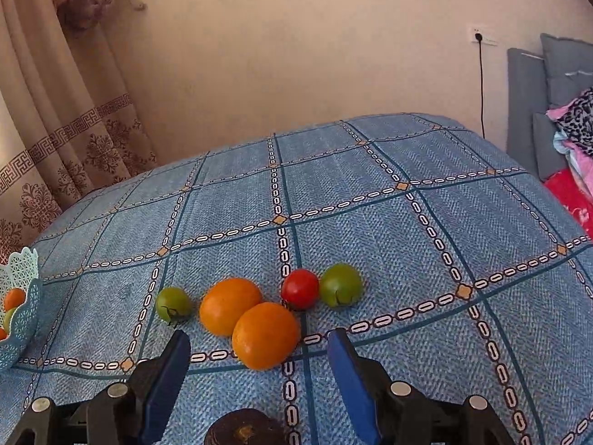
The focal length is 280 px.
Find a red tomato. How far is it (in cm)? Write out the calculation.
Location: (299, 288)
Opposite edges: (299, 268), (299, 311)
Apparent size = 311 - 268 = 43 px
Real size ≈ 2.8 cm
Depth = focal length * real size / apparent size = 280 * 2.8 / 43 = 18.2 cm
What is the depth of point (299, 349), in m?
0.17
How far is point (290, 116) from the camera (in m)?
0.98
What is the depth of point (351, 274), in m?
0.17
